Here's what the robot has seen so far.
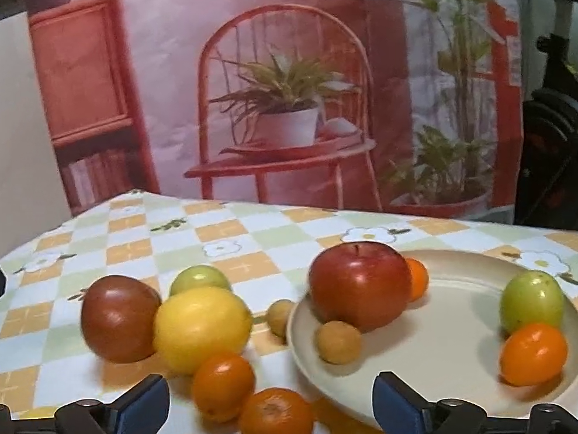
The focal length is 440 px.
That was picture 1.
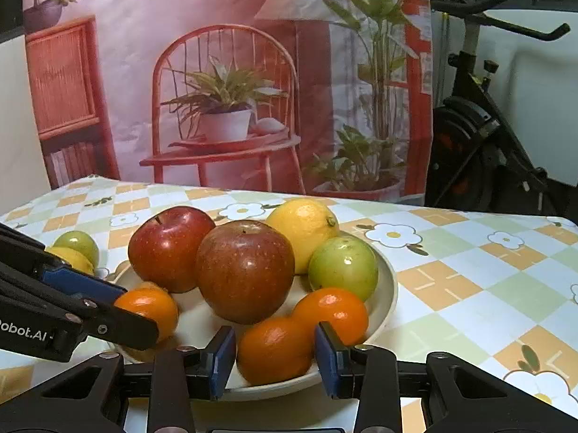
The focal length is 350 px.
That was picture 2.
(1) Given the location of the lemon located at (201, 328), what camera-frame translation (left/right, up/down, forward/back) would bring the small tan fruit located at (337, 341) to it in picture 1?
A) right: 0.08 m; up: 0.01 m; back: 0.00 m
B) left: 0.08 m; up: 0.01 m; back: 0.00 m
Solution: B
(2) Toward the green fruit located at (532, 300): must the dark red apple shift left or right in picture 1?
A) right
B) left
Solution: A
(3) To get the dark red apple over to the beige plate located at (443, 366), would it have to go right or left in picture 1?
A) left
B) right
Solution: B
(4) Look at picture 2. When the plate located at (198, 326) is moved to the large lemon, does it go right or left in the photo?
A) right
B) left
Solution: A
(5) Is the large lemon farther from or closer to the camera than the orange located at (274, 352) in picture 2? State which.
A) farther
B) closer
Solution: A
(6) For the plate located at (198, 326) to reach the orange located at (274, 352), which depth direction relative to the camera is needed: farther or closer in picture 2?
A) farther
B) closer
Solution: B
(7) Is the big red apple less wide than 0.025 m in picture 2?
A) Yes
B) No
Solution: B
